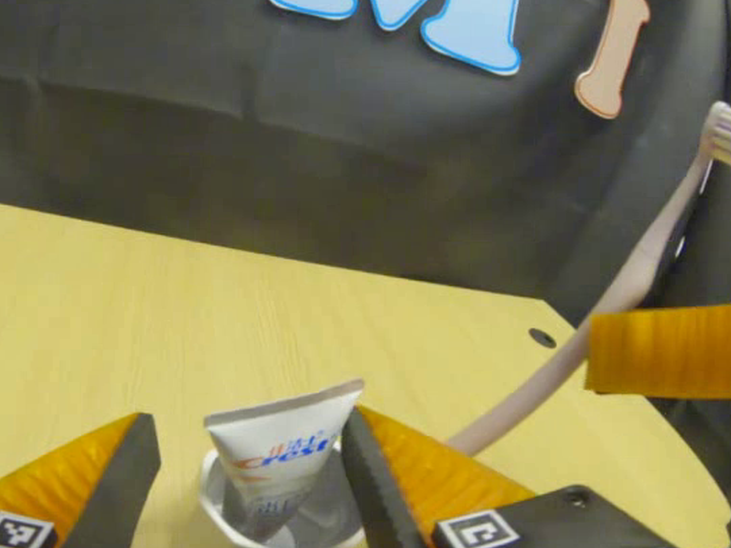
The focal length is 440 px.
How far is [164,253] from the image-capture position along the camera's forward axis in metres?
0.525

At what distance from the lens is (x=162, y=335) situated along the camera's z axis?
1.247ft

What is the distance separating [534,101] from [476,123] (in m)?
0.134

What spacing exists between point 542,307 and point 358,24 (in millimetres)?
724

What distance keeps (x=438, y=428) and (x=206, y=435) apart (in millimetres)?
237

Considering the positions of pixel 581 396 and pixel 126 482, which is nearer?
pixel 126 482

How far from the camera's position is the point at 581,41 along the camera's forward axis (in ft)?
2.085

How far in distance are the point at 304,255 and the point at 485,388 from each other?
1.160 ft

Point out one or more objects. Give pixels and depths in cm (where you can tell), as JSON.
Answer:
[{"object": "toothbrush", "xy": [639, 266]}, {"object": "toothpaste", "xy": [280, 452], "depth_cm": 13.0}]

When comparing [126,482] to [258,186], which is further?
[258,186]

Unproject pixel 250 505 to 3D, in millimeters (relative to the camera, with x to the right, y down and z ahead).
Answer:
(-38, 104, 142)

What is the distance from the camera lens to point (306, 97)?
21.63 inches

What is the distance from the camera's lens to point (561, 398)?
1.863ft

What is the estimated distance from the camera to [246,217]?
0.612 meters

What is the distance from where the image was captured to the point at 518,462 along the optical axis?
16.17 inches

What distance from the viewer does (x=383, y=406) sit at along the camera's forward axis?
1.388 ft

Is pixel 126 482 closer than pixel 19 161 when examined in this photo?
Yes

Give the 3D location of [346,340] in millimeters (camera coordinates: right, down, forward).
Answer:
(-20, 90, 511)
